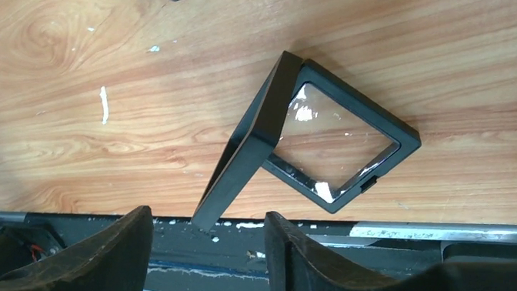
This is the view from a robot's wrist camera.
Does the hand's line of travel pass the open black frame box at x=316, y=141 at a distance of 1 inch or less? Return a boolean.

False

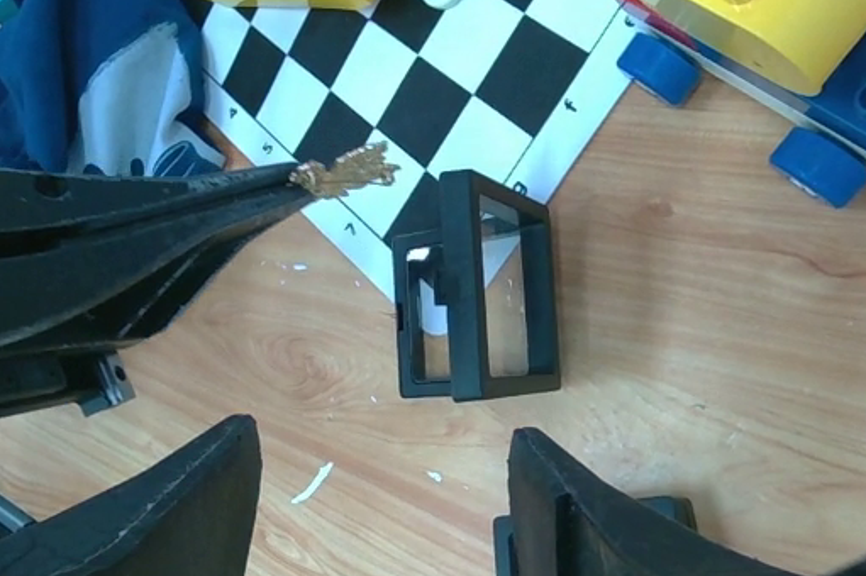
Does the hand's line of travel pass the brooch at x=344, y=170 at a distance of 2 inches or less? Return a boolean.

True

